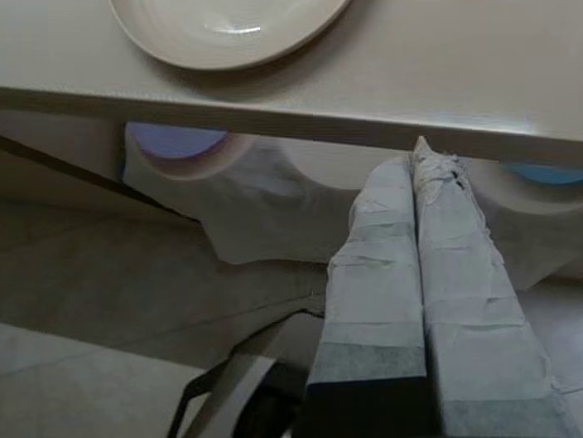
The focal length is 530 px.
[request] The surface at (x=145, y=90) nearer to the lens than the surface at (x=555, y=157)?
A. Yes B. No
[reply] B
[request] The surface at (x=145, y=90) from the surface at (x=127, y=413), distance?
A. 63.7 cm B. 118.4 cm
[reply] B
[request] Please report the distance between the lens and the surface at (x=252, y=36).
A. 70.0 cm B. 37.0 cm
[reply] B
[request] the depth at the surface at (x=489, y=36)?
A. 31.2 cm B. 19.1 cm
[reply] A
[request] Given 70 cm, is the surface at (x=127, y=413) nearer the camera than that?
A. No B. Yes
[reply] A
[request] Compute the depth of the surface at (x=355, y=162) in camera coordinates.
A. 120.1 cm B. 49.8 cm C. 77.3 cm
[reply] C
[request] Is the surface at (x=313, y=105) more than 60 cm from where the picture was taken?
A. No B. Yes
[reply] A
